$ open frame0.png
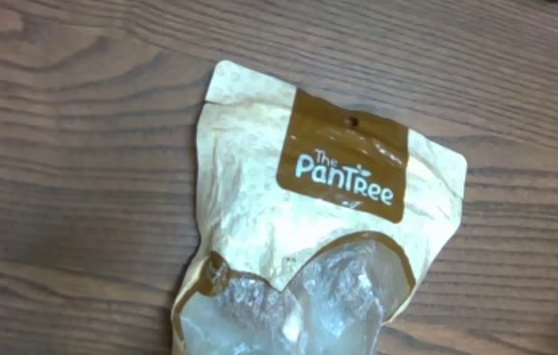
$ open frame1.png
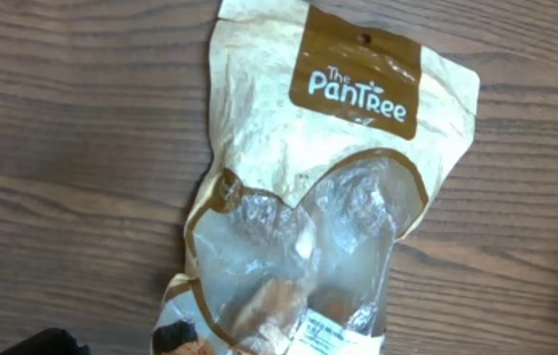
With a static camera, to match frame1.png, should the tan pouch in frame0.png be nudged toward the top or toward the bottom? Toward the top.
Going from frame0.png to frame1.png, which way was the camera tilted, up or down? Down.
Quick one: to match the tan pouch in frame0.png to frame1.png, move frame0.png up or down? Up.
